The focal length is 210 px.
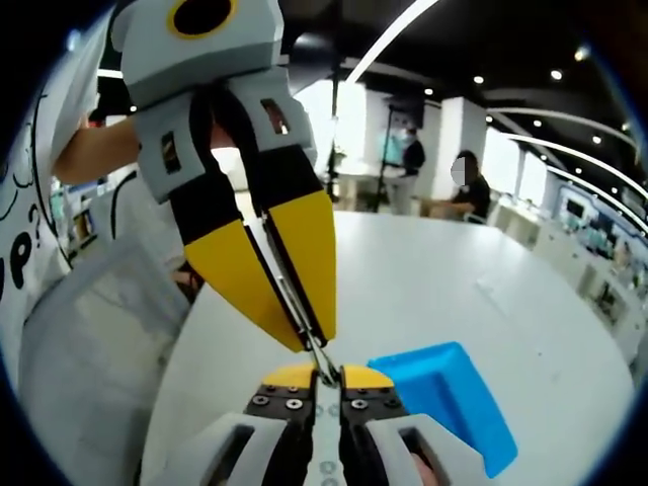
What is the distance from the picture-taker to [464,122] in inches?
95.66

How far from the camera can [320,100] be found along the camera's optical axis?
2.656 metres

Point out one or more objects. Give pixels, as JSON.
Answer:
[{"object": "tweezers", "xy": [316, 356]}]

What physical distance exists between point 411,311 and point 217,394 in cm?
30.8

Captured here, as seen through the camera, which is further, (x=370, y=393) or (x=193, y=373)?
(x=193, y=373)

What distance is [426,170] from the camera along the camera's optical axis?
3408 millimetres

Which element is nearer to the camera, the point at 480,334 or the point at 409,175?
the point at 480,334

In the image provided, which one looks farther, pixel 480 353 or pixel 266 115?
pixel 480 353

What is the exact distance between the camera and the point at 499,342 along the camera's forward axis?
0.255 meters

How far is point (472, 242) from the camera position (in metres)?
0.631

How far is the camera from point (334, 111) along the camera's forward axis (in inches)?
28.45

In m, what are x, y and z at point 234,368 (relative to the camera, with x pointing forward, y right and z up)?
(0.218, -0.111, -0.131)

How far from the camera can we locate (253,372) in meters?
0.218

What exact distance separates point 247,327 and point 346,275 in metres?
0.209

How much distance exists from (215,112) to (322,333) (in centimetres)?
11.1

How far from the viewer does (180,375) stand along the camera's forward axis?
7.45 inches

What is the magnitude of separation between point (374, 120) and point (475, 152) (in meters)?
1.869

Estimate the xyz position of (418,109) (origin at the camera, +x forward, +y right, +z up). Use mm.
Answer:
(1253, 712, 1160)
